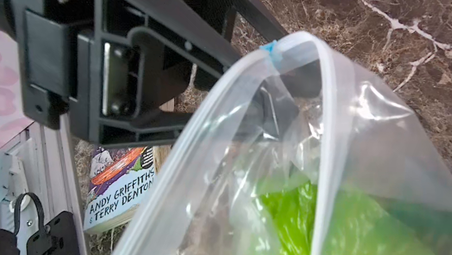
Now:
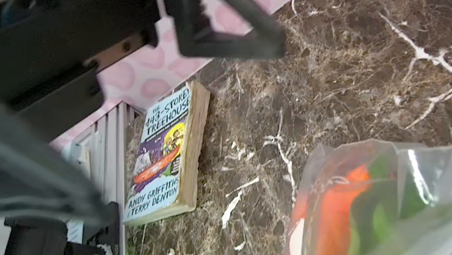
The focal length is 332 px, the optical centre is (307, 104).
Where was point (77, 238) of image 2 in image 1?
out of view
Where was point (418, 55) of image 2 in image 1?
[394, 26]
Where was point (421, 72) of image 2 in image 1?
[399, 40]
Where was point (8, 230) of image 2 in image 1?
out of view
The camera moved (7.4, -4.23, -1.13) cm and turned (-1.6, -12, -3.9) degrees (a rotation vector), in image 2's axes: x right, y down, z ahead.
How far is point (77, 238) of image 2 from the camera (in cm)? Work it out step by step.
In image 1: out of view, so can't triangulate
Depth by eye ≈ 53.9 cm
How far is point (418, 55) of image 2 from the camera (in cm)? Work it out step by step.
In image 1: (394, 26)
Lens distortion: small
Without the rotation = (394, 26) rotated by (1.6, 12, 3.9) degrees = (481, 18)
Shift in x = 481 − 418 = 63 px
Pixels from centre = 481 − 307 = 174 px
Depth = (focal length × move right − pixels from centre × move ahead) / shift = (332 × 7.4 − 174 × (-1.13)) / 63 = (2456.8 − (-196.62)) / 63 = 2653.42 / 63 = 42.1 cm
